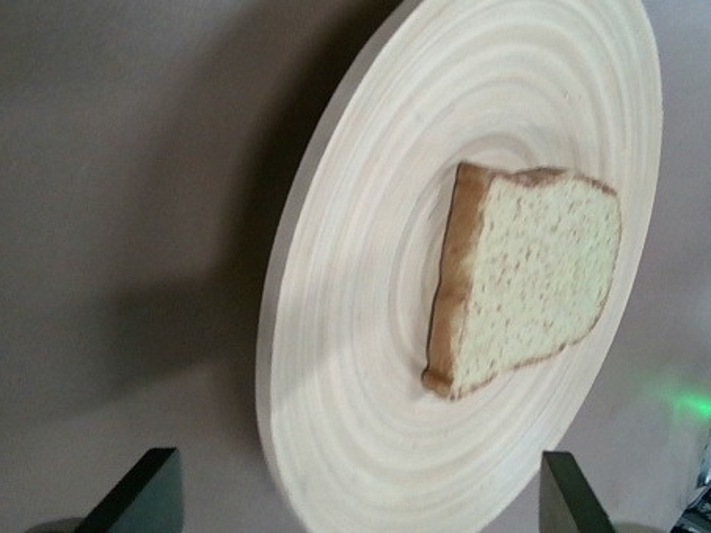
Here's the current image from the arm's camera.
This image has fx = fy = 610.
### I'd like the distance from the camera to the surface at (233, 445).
10 inches.

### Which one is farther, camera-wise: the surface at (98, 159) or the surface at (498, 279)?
The surface at (498, 279).

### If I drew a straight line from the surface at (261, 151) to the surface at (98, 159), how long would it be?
2 inches.

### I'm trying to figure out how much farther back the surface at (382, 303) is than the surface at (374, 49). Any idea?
3 inches.

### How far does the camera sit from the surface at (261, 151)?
9 inches.

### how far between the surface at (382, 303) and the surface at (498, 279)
3 inches.

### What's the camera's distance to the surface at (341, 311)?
10 inches.

